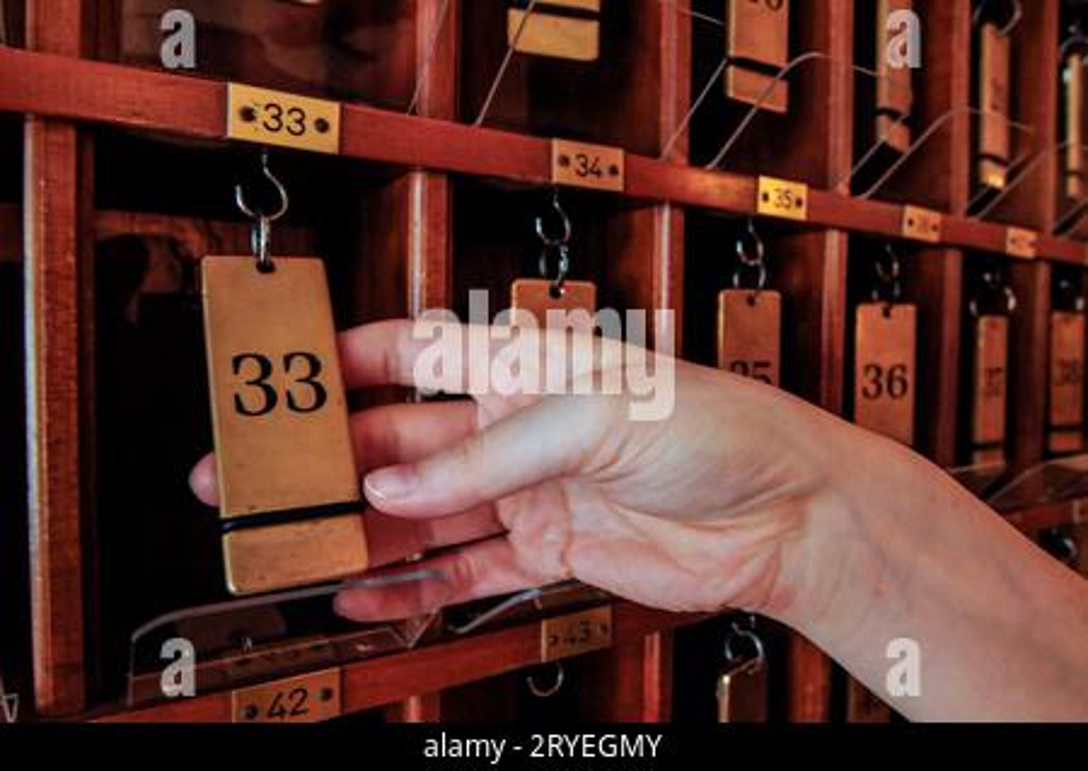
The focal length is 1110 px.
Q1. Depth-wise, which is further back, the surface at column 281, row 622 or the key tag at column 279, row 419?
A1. the surface at column 281, row 622

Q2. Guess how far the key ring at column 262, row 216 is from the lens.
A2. 0.31 m

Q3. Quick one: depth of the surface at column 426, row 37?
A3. 0.34 m

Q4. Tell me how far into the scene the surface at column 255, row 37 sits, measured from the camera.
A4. 0.36 m

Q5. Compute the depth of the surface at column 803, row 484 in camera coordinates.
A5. 0.32 m

